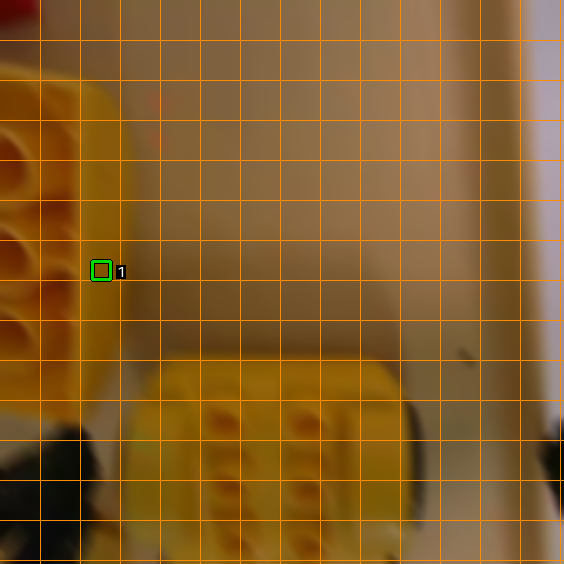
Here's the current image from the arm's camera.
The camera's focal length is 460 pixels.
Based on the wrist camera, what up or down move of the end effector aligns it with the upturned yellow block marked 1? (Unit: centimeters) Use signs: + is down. -3.8
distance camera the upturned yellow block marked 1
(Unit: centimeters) 8.4
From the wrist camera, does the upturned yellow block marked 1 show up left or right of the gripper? left
